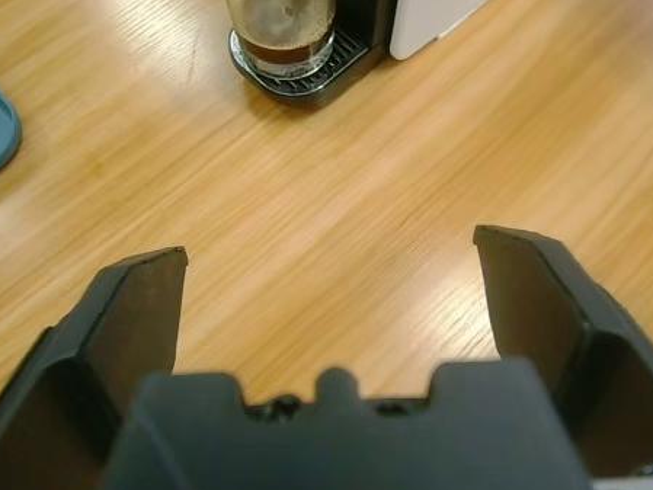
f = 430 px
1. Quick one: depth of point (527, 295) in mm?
99
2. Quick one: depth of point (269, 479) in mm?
45
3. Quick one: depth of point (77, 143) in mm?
309
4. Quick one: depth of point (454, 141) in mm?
314
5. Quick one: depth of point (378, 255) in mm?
282
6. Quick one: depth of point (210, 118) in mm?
318
